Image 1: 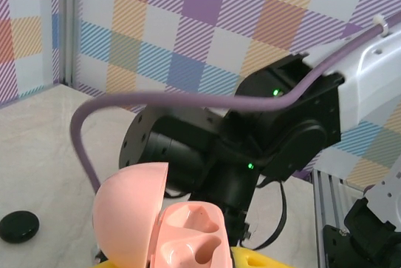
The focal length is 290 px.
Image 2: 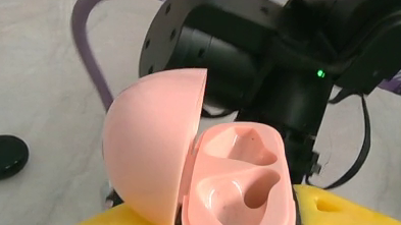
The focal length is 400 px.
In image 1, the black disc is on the left.
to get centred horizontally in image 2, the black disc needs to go right.
